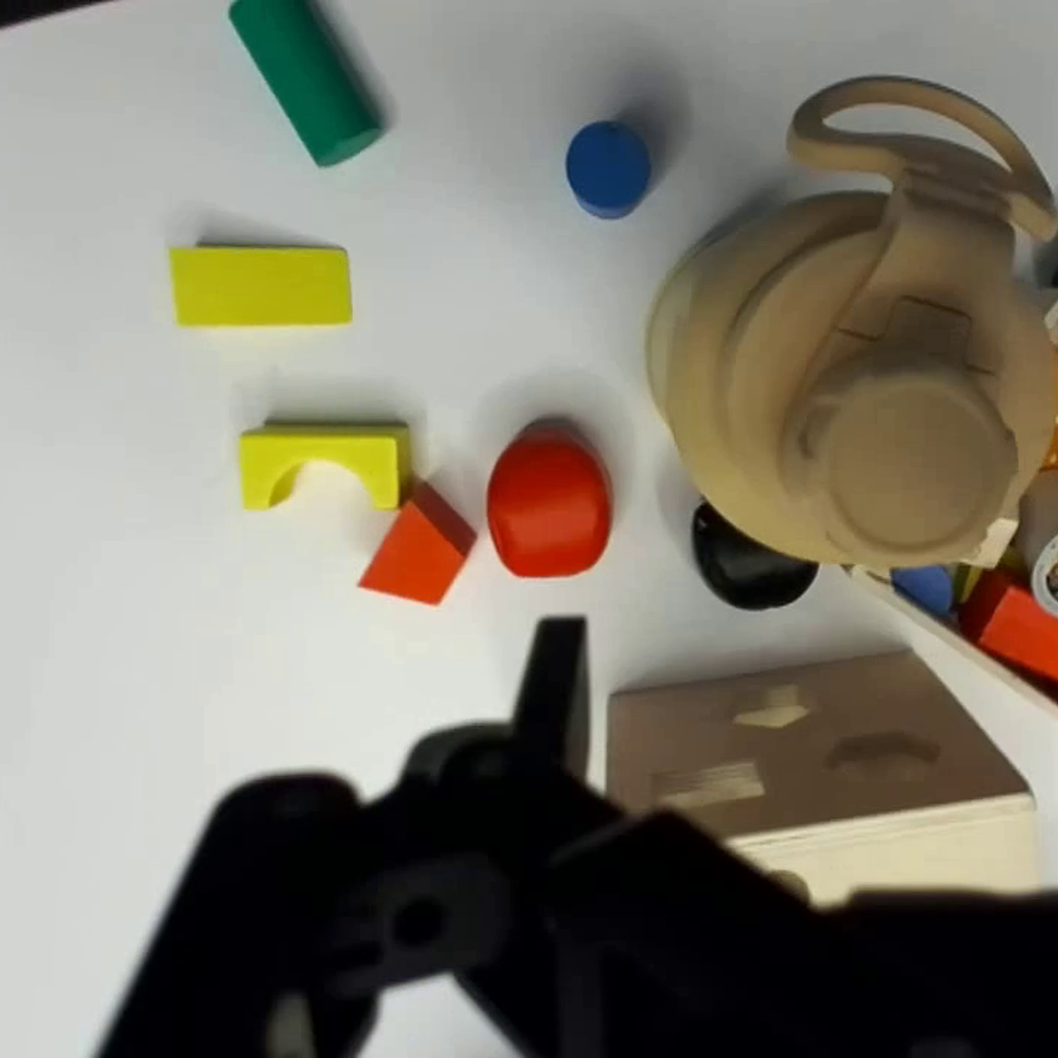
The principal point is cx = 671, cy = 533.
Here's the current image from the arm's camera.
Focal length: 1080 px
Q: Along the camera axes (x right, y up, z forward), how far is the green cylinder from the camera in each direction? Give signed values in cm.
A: (-12.8, 15.9, 39.5)
